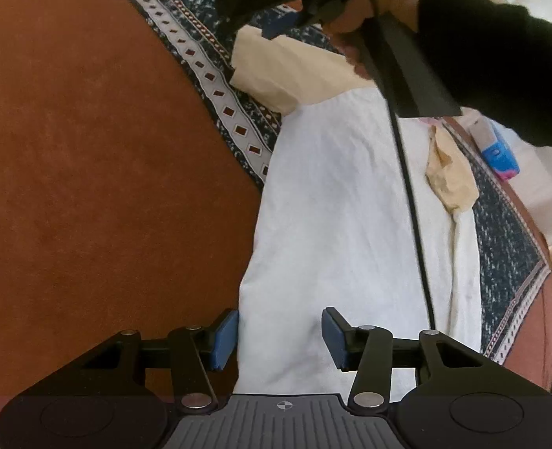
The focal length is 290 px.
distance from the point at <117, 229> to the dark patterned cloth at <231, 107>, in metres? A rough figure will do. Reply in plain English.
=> The 3D distance between the point at <117, 229> and the dark patterned cloth at <231, 107> comes to 0.14 m.
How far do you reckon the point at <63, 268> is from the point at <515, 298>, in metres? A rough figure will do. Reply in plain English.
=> distance from the point at <63, 268> to the point at <515, 298> is roughly 0.58 m
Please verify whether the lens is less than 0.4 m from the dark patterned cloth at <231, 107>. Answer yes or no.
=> Yes
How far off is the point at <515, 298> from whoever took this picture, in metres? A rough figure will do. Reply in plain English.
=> The estimated depth of the point at <515, 298> from the camera is 0.36 m.
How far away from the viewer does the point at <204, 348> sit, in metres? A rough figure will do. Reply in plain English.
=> From the lens, the point at <204, 348> is about 0.09 m away.
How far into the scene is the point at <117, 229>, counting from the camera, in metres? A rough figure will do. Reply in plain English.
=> Relative to the camera, the point at <117, 229> sits at a depth of 0.16 m.
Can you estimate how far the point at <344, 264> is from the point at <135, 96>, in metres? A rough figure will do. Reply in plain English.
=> As the crow flies, the point at <135, 96> to the point at <344, 264> is 0.20 m.
